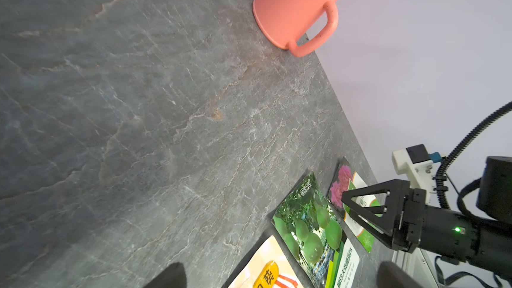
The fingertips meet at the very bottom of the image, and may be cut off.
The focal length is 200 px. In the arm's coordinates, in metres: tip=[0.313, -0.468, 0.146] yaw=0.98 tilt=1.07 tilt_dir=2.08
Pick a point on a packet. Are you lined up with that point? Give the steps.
Packet: pixel (307, 226)
Spot straight below the gripper: (190, 267)
Error right in the picture ~ 0.158 m
Error up in the picture ~ 0.047 m
Picture right, in the arm's axes = (cos(yaw), sin(yaw)) = (cos(0.98), sin(0.98)) = (0.557, 0.830)
Picture up, in the arm's axes = (-sin(yaw), cos(yaw)) = (-0.830, 0.557)
Move = error right * picture right + error up * picture up = 0.158 * (0.557, 0.830) + 0.047 * (-0.830, 0.557) = (0.049, 0.157) m
Target = tip + move = (0.313, -0.468) + (0.049, 0.157) = (0.362, -0.311) m
Distance to move = sqrt(0.049**2 + 0.157**2) = 0.164 m
Lined up (within 0.02 m)? 0.164 >= 0.02, so no
